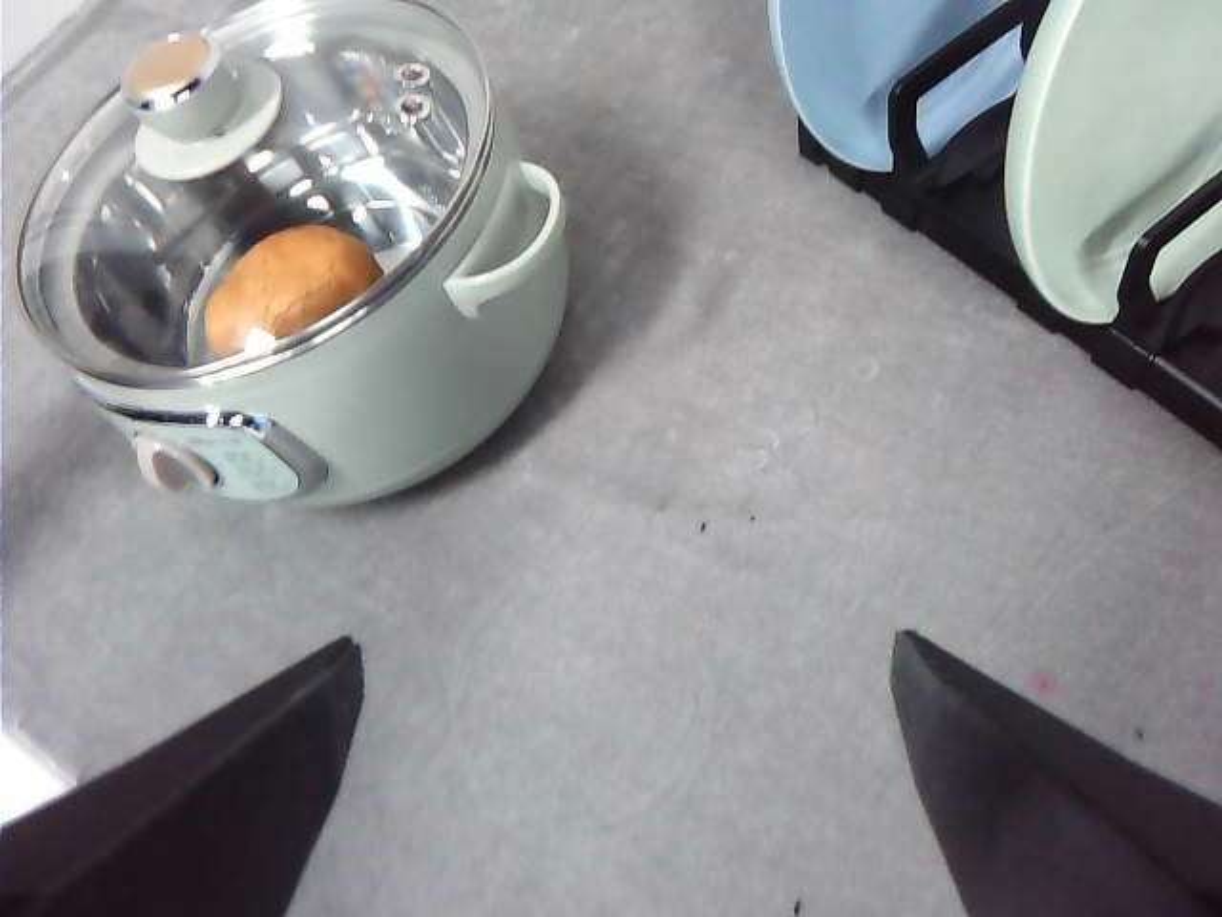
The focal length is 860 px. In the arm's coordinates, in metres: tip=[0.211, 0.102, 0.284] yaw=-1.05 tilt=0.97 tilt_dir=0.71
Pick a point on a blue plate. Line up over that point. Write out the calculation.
Blue plate: at (842, 48)
Spot straight below the gripper: (800, 888)
Error right in the picture ~ 0.070 m
Error up in the picture ~ 0.374 m
Picture right, in the arm's axes = (cos(yaw), sin(yaw)) = (cos(-1.05), sin(-1.05)) = (0.498, -0.867)
Picture up, in the arm's axes = (-sin(yaw), cos(yaw)) = (0.867, 0.498)
Move = error right * picture right + error up * picture up = 0.070 * (0.498, -0.867) + 0.374 * (0.867, 0.498) = (0.359, 0.126) m
Target = tip + move = (0.211, 0.102) + (0.359, 0.126) = (0.570, 0.228) m
Length of the move = sqrt(0.359**2 + 0.126**2) = 0.380 m
Lined up before the move (within 0.02 m)? 0.380 >= 0.02, so no
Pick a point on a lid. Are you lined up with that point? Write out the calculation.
Lid: at (337, 113)
Spot straight below the gripper: (800, 888)
Error right in the picture ~ -0.203 m
Error up in the picture ~ 0.377 m
Picture right, in the arm's axes = (cos(yaw), sin(yaw)) = (cos(-1.05), sin(-1.05)) = (0.498, -0.867)
Picture up, in the arm's axes = (-sin(yaw), cos(yaw)) = (0.867, 0.498)
Move = error right * picture right + error up * picture up = -0.203 * (0.498, -0.867) + 0.377 * (0.867, 0.498) = (0.226, 0.364) m
Target = tip + move = (0.211, 0.102) + (0.226, 0.364) = (0.437, 0.466) m
Length of the move = sqrt(0.226**2 + 0.364**2) = 0.428 m
Lined up (within 0.02 m)? 0.428 >= 0.02, so no
